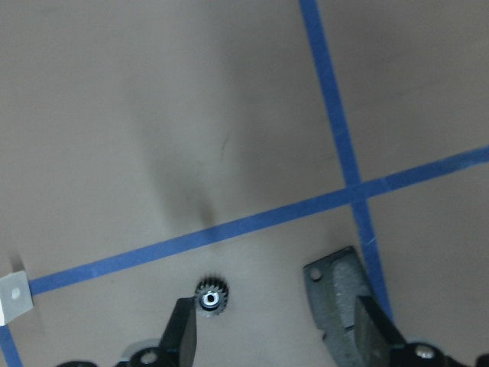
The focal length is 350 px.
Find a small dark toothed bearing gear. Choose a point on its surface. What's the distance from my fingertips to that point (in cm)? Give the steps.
Where the fingertips would meet: pixel (274, 312), depth ≈ 16.0 cm
Small dark toothed bearing gear: pixel (211, 290), depth ≈ 22.0 cm
Ahead = object depth - fingertip depth = 22.0 - 16.0 = 6.0 cm
Right of the fingertips ≈ -3.4 cm
Down from the fingertips ≈ 0.8 cm
Distance = sqrt(ahead^2 + right^2 + down^2) = sqrt(6.0^2 + (-3.4)^2 + 0.8^2) = 6.9 cm
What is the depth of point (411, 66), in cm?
21.1
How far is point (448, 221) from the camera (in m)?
0.222
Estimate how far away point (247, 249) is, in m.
0.225
